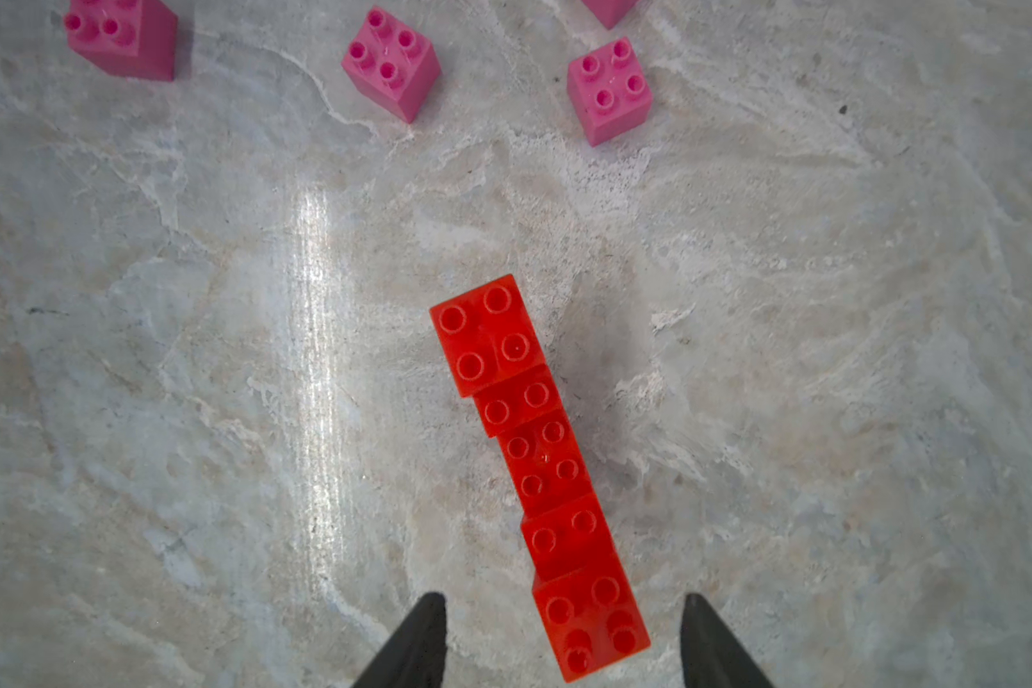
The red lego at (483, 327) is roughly three centimetres across.
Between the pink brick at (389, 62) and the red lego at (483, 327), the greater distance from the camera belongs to the pink brick.
